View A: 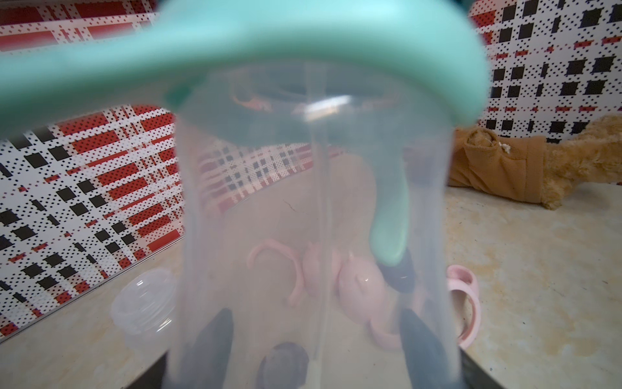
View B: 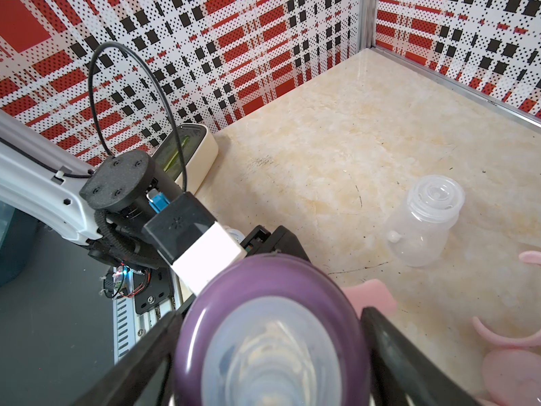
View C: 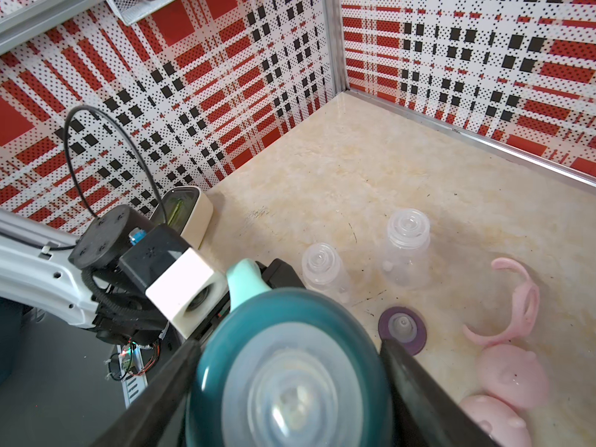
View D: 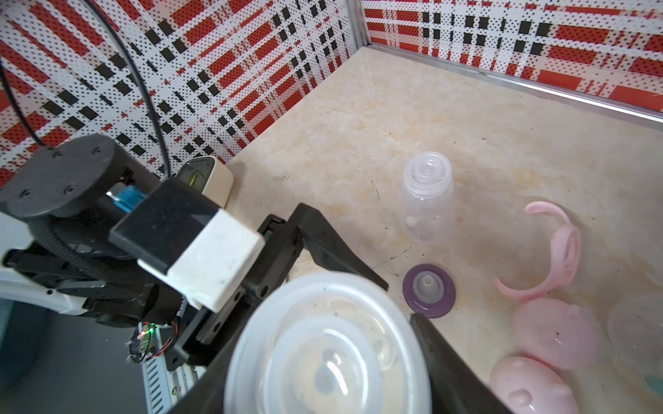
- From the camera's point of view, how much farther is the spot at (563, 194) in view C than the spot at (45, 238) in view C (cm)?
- 24.2 cm.
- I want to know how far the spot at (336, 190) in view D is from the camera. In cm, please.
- 47.1 cm.
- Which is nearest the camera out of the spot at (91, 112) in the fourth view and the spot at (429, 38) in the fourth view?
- The spot at (91, 112) in the fourth view.
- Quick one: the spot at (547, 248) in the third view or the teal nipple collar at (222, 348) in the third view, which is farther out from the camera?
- The spot at (547, 248) in the third view.
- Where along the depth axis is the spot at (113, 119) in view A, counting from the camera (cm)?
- 43.6 cm.
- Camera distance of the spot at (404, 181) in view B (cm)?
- 43.5 cm.
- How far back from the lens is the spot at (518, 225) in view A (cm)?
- 34.0 cm.
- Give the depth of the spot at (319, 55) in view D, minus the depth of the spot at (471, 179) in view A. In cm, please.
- 30.3 cm.
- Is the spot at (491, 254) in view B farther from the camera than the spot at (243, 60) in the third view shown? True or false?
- False.
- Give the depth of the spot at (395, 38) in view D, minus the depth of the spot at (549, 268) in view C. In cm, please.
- 26.7 cm.
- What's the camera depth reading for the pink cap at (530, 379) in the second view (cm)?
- 23.8 cm.
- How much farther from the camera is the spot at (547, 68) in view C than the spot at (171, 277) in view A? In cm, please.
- 24.7 cm.
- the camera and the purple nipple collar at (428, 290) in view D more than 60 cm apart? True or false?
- False.
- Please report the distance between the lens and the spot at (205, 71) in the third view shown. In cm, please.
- 58.9 cm.
